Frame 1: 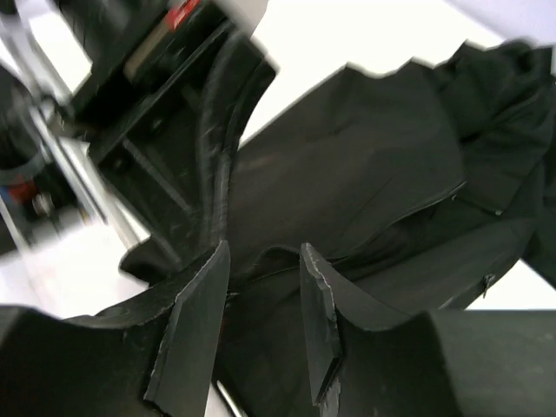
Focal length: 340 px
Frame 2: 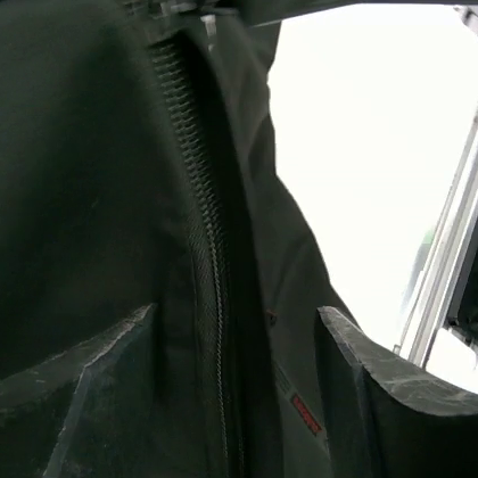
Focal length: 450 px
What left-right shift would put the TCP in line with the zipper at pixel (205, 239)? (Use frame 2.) 0.009 meters to the left.
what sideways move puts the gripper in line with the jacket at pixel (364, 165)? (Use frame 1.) 0.100 meters to the right.
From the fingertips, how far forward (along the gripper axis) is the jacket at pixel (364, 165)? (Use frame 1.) Approx. 0.194 meters.
